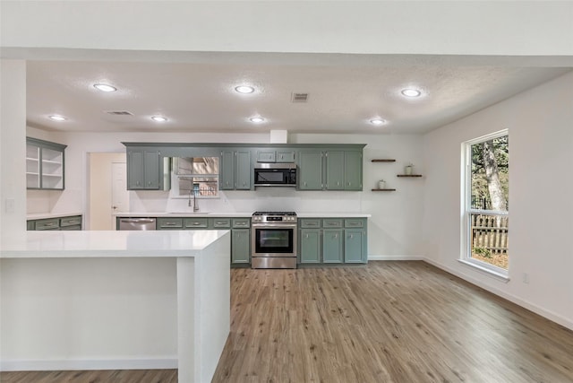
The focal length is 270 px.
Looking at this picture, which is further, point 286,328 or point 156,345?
point 286,328

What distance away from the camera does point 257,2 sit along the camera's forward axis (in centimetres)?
162

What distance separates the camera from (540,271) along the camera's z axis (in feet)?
9.48

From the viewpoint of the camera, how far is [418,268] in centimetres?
471

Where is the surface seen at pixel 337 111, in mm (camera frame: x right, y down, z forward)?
(742, -1149, 3867)

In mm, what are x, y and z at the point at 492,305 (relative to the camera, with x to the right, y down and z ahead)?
(2404, 1325, 3125)

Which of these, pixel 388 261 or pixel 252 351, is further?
pixel 388 261

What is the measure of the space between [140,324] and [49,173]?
4.61m

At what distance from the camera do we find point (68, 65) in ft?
8.11

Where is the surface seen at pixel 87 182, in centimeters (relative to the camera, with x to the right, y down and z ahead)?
(-388, -17, 522)

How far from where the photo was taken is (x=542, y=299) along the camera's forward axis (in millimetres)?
2854

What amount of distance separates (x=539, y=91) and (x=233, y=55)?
3316mm

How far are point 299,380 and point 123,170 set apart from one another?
20.7ft

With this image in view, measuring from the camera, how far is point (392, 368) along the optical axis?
6.61 feet

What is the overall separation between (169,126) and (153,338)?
376 centimetres

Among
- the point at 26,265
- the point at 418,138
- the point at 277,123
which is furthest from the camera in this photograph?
the point at 418,138

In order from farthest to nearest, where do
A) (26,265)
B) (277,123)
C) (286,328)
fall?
(277,123) > (286,328) > (26,265)

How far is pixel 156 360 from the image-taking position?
2.02m

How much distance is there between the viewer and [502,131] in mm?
3451

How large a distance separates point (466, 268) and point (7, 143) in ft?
17.8

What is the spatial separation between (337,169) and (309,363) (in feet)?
11.7

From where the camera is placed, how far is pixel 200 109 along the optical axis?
12.6 ft

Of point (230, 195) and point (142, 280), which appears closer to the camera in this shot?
point (142, 280)
